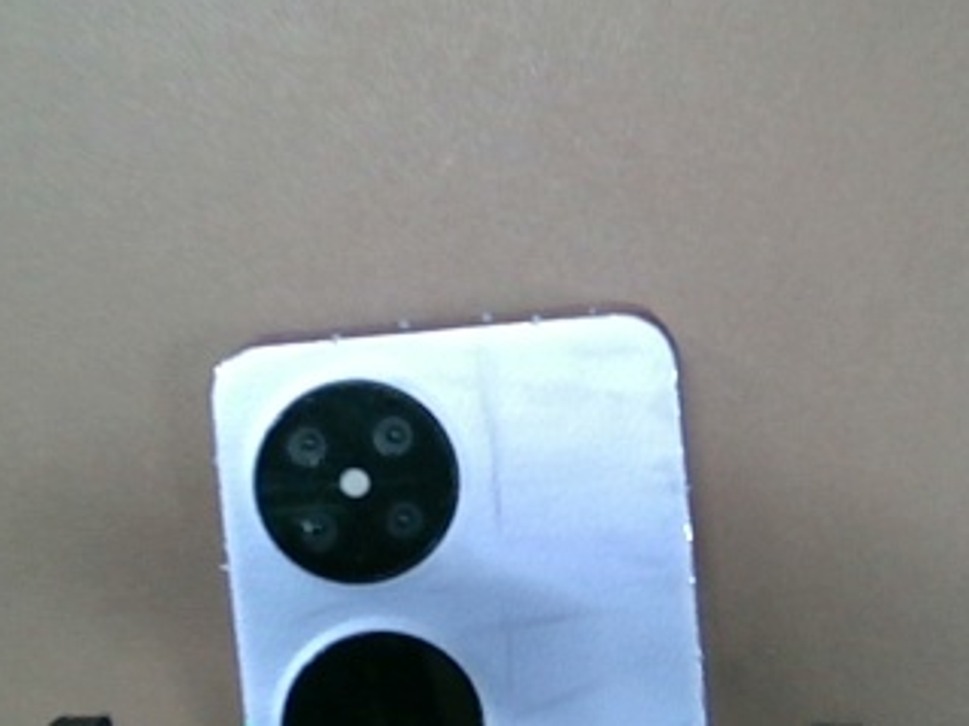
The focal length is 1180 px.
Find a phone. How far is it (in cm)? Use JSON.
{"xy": [460, 505], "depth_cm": 19.1}
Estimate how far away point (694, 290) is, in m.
0.202
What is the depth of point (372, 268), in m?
0.201
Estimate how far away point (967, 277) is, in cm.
20.3
